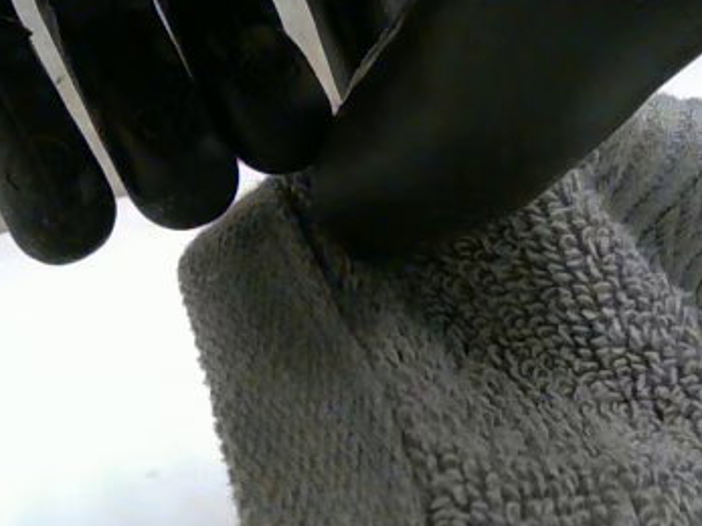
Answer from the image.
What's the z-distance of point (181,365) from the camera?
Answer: Point (181,365) is at a depth of 14.1 inches.
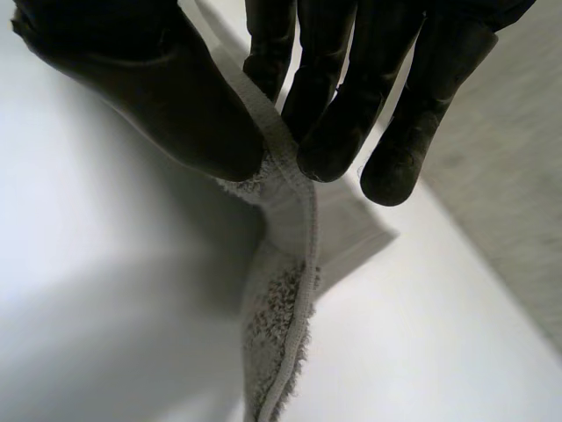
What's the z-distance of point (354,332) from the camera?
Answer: Point (354,332) is at a depth of 12.0 inches.
